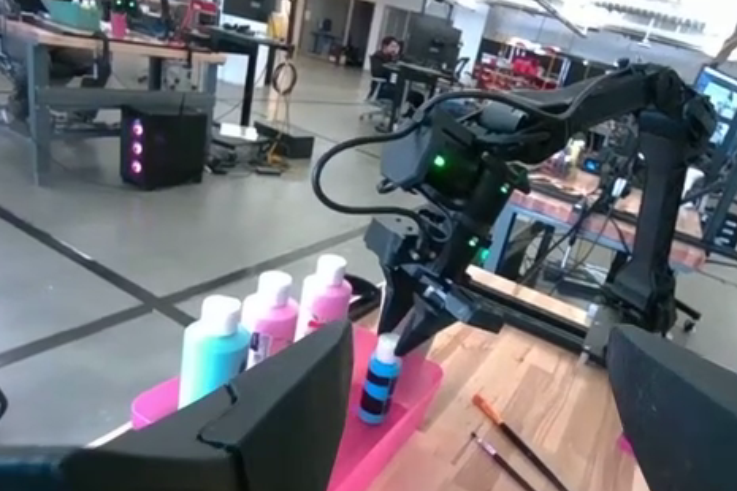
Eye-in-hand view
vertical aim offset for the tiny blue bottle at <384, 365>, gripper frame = 22.1 cm down
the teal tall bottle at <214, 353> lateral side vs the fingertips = left
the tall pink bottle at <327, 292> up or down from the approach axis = down
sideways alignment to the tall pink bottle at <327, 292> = 11.8 cm to the left
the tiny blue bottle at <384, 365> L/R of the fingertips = left
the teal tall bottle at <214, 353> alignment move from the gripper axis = 17.9 cm to the left, 14.2 cm down
